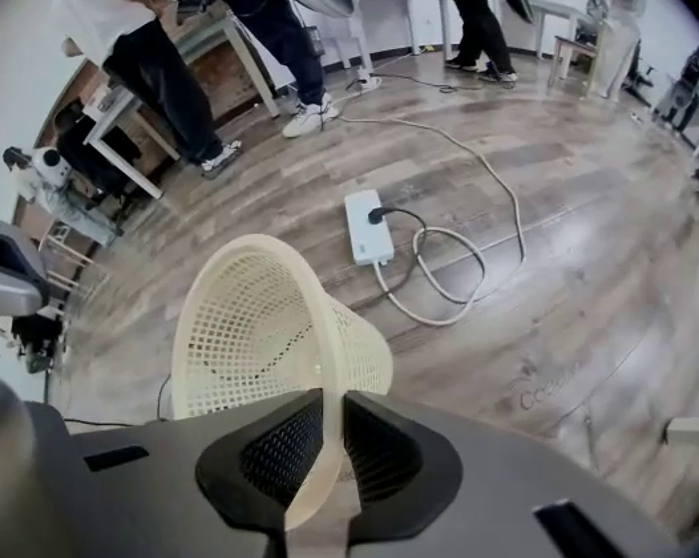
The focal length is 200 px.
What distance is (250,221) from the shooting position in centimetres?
65.1

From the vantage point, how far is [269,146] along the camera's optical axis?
89.0 cm

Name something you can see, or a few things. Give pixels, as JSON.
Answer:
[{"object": "floor", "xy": [569, 203]}, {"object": "wastebasket", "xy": [251, 336]}]

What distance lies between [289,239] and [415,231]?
0.347 m

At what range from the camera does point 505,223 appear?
1.411 feet

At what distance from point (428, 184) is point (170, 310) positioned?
97.9 centimetres

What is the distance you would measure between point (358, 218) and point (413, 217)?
142 millimetres

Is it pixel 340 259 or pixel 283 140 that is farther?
pixel 283 140

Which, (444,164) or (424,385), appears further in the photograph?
(444,164)

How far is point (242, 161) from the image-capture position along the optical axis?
900mm

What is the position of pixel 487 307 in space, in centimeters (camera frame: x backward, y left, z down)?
(-36.3, -27.9, 5.5)

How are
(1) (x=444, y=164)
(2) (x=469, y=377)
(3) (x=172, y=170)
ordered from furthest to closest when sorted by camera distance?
(3) (x=172, y=170)
(1) (x=444, y=164)
(2) (x=469, y=377)

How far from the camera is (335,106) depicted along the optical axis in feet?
3.044

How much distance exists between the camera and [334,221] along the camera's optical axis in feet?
1.807

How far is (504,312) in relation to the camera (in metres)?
0.349

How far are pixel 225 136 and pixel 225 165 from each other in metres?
0.624

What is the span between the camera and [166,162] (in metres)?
1.347

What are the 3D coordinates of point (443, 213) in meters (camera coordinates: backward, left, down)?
(-0.482, -0.240, -0.169)
